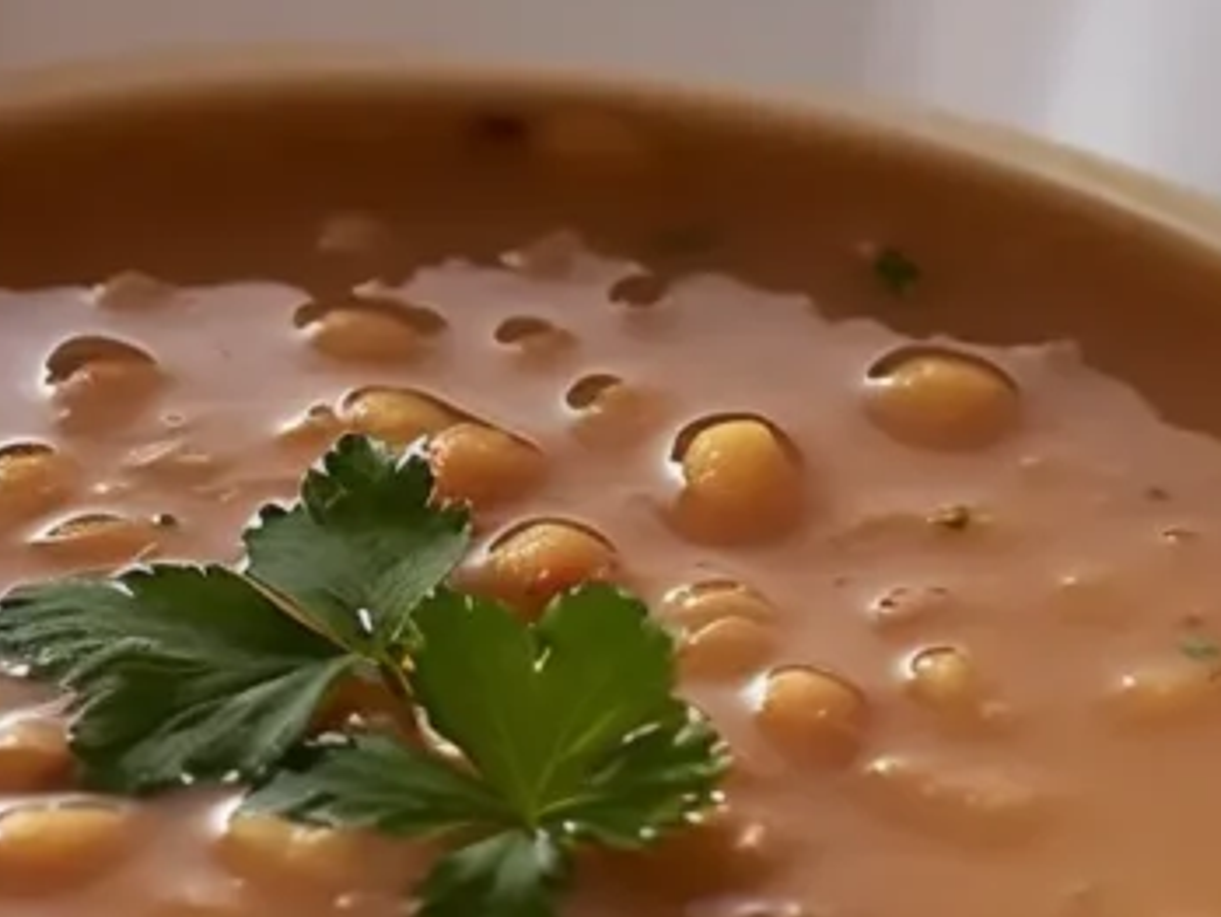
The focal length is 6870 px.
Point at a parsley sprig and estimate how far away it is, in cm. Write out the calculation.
Location: (400, 631)
Endpoints: (5, 596), (708, 803)
Apparent size = sqrt((708 - 5)**2 + (803 - 596)**2) = 733 px
Actual size ~ 4.4 cm
Depth = focal length * actual size / apparent size = 6870 * 4.4 / 733 = 41.2 cm
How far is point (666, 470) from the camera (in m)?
0.458
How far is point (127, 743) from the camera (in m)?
0.417
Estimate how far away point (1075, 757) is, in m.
0.422
